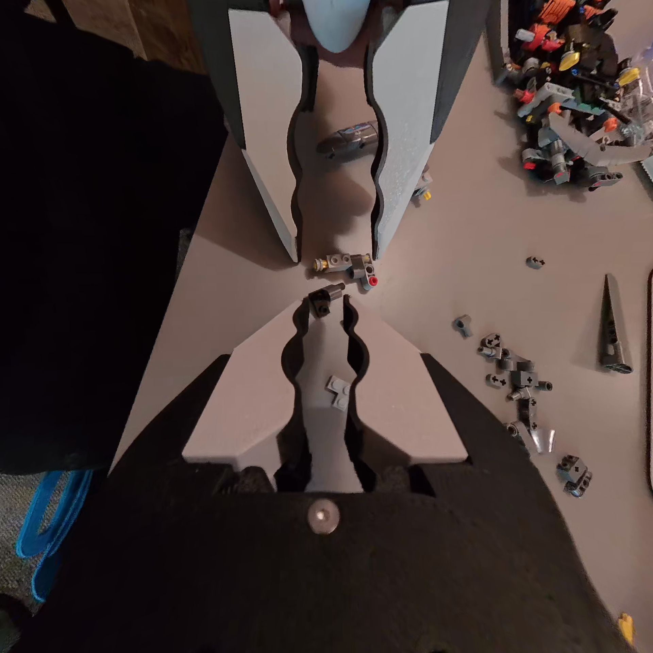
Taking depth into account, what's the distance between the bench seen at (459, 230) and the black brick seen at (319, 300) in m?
0.127 m
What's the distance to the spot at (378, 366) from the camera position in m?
0.089 m
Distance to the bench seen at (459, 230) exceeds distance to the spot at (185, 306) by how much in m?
0.058 m
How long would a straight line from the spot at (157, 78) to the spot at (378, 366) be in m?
0.432 m
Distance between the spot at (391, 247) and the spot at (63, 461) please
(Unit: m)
0.403 m
